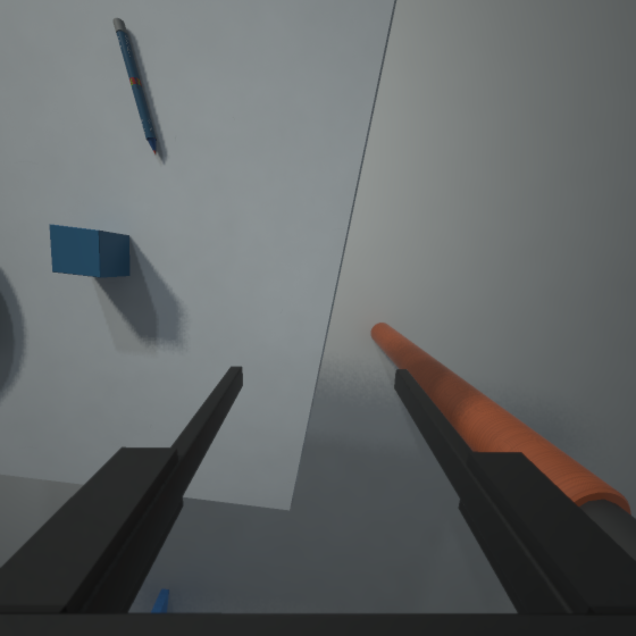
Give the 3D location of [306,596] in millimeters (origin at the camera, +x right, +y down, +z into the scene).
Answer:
(-62, 1444, 1379)

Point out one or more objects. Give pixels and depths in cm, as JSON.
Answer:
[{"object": "pen", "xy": [135, 82], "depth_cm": 20.5}, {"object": "block", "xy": [89, 252], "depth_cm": 20.1}]

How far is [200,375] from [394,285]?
3.108 ft

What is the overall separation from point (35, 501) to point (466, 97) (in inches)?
96.48

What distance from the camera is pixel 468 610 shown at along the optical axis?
1.445 metres

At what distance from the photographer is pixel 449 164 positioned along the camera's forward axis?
1004 mm

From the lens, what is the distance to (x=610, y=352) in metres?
1.183

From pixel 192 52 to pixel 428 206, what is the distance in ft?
3.286

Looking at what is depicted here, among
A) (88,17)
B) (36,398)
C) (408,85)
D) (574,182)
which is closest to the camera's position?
(88,17)

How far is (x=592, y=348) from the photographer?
1.175m

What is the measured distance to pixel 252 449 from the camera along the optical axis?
278 mm

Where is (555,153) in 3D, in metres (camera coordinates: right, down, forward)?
(0.905, -0.624, 1.013)

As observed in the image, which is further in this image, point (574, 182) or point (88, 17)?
point (574, 182)

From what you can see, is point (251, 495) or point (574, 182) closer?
point (251, 495)

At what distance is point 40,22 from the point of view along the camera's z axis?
20.1 cm

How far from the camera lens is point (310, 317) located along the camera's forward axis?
9.99 inches

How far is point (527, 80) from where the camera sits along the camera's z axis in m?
0.961

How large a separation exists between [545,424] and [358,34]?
63.89 inches
